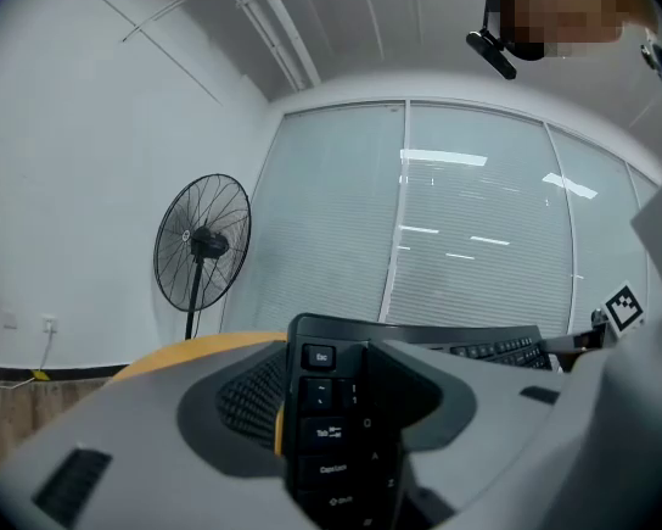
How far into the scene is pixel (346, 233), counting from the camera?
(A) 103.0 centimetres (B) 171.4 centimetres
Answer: A
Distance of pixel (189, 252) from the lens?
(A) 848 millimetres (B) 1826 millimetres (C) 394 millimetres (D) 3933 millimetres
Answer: A
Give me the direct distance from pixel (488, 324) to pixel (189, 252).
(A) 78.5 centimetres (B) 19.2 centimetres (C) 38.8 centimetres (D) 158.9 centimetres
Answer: D
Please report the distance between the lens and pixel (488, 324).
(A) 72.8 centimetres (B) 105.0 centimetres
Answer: A
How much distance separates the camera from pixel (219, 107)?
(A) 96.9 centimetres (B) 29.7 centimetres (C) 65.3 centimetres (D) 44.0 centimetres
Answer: A
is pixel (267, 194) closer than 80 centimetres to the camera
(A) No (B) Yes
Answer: A
